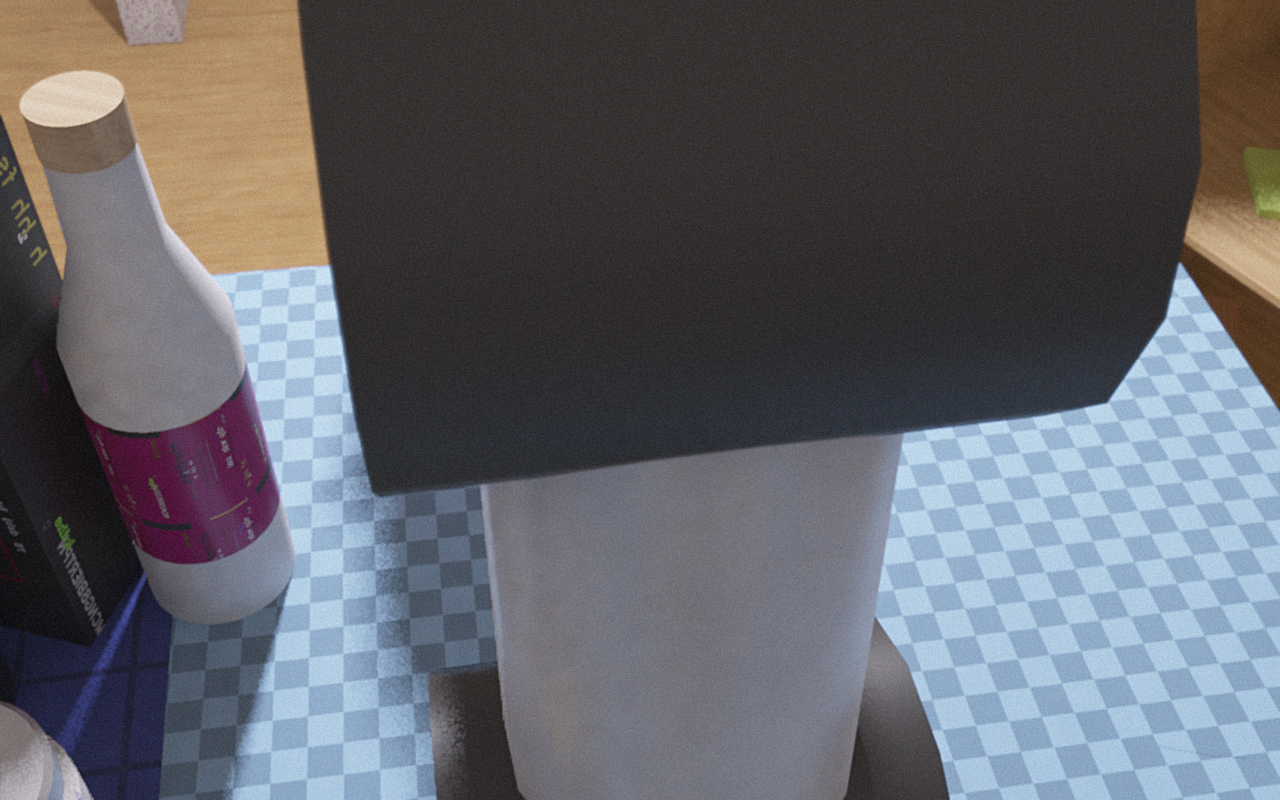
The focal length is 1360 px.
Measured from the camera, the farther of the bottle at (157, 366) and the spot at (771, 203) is the bottle at (157, 366).
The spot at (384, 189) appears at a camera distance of 16.6 centimeters.
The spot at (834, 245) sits 17.9 centimeters from the camera.
